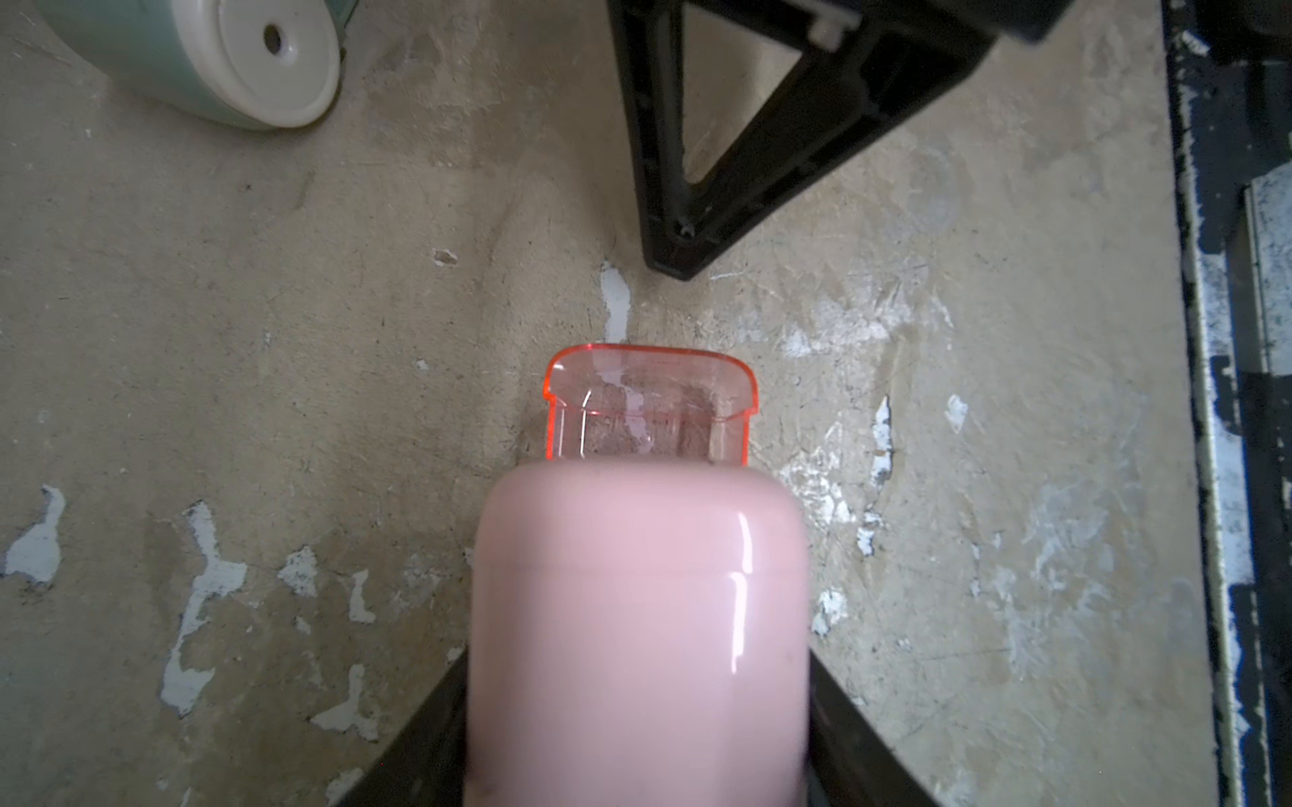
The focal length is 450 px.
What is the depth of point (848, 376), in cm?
15.0
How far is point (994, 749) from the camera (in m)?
0.130
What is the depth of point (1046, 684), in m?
0.132
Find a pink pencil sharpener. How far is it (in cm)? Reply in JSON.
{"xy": [636, 629], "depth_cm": 6.2}
